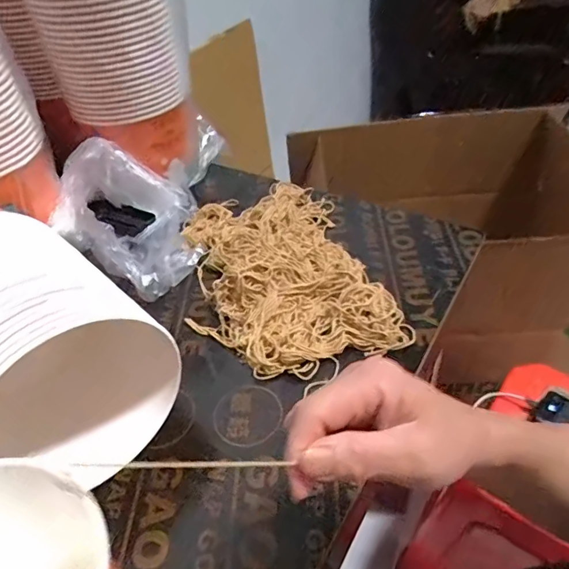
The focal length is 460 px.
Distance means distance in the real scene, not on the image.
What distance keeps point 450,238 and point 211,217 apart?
32.6 centimetres

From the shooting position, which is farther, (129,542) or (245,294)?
(245,294)

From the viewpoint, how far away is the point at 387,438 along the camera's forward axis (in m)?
0.232

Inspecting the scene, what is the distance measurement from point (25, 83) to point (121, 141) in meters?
0.140

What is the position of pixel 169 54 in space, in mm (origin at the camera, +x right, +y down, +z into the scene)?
(-151, -301, 604)

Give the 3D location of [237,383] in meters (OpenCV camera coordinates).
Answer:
(-0.046, 0.098, 0.453)

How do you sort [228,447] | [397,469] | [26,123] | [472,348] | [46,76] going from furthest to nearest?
1. [472,348]
2. [46,76]
3. [26,123]
4. [228,447]
5. [397,469]

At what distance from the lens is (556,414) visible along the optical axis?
741mm

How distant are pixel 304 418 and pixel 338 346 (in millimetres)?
235

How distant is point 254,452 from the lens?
0.399 meters

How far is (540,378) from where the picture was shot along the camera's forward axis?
31.29 inches

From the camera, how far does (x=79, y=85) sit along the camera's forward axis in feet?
2.013

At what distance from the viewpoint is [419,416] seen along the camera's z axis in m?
0.238

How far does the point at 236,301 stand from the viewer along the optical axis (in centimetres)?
50.2

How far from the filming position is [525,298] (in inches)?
34.45

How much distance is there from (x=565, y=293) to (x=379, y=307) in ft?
1.859

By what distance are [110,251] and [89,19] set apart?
0.293 m

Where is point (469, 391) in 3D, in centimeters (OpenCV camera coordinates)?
(42.6, 24.7, 106.1)

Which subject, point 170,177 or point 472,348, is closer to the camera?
point 170,177

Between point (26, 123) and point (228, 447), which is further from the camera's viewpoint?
point (26, 123)

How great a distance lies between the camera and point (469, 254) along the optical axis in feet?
1.831

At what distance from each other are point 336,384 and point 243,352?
0.806 ft

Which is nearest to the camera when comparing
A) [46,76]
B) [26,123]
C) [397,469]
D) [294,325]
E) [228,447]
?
[397,469]
